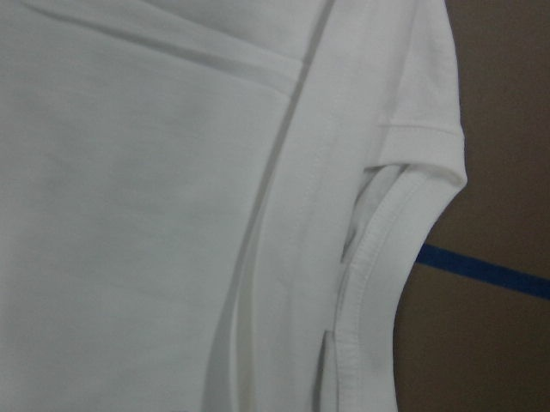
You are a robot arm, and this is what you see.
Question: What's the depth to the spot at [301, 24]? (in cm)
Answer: roughly 19.5 cm

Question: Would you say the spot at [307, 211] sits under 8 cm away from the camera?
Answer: no

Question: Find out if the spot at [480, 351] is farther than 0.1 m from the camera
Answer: yes

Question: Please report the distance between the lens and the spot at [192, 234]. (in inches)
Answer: roughly 6.7 in

